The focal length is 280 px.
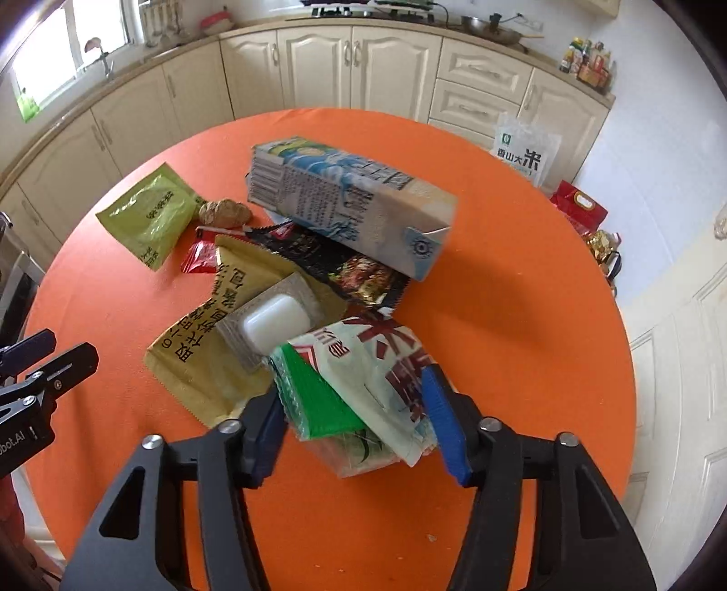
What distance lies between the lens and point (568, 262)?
168 millimetres

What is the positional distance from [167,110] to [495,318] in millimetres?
1625

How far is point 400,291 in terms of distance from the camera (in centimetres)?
13.4

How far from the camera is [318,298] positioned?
0.431 feet

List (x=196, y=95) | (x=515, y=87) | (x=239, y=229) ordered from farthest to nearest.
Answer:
(x=196, y=95) > (x=515, y=87) > (x=239, y=229)

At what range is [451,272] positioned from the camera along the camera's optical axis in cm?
15.6

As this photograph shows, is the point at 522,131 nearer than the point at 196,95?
Yes

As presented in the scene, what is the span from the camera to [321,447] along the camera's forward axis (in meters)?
0.094

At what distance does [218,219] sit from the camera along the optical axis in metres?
0.168

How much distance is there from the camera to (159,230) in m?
0.155

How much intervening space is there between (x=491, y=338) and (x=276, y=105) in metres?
1.710

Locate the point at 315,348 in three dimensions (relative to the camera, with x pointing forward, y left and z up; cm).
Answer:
(9.2, 1.4, -1.7)

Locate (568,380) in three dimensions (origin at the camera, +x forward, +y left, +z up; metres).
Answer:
(0.122, -0.122, -0.047)

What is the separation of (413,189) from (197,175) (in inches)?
7.91

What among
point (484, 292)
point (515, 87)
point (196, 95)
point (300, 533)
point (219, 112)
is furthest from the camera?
point (219, 112)

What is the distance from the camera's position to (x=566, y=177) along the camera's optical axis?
3.277 feet

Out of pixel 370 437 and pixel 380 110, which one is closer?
pixel 370 437

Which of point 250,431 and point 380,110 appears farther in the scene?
point 380,110

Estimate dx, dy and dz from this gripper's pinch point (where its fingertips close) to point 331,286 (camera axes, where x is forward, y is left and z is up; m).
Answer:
(0.001, 0.013, 0.042)

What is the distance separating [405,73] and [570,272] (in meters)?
1.269

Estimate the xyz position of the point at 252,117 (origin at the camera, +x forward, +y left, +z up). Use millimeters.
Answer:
(265, 123, 215)

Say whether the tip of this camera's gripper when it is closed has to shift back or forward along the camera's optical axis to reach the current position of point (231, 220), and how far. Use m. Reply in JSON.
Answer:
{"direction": "forward", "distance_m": 0.041}

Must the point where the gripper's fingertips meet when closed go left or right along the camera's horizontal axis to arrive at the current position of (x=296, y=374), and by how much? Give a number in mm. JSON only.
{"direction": "left", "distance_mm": 21}

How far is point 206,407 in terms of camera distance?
0.348 feet

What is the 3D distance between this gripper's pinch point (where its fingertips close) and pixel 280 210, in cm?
9.8

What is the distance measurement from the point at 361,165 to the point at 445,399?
11.1 centimetres
